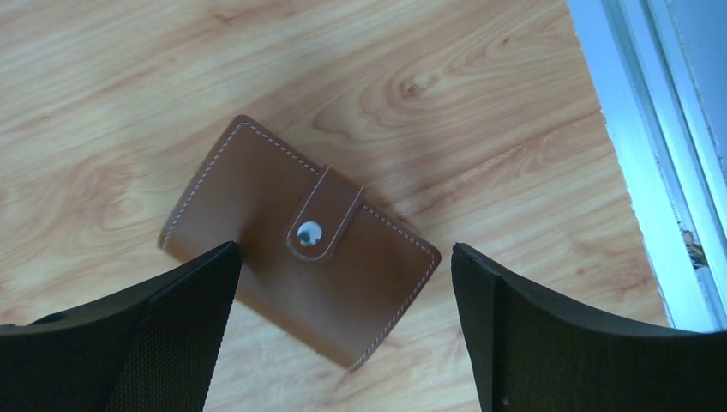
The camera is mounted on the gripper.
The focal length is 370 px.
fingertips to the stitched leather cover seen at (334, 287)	1.9 centimeters
